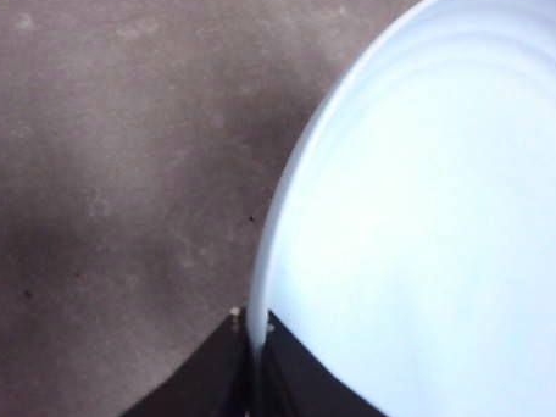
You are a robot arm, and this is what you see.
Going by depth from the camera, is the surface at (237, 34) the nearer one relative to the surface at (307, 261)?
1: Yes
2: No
2: No
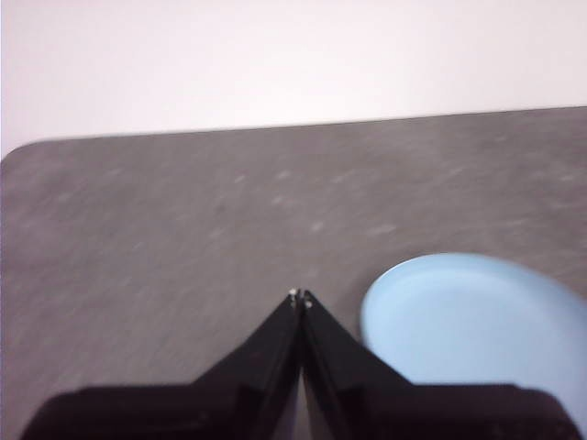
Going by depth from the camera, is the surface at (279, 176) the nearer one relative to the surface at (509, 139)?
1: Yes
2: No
1: Yes
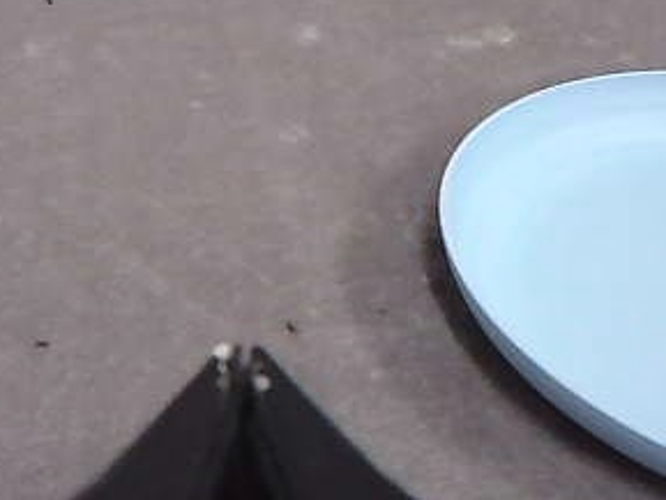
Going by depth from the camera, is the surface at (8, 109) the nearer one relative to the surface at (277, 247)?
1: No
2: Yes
1: No
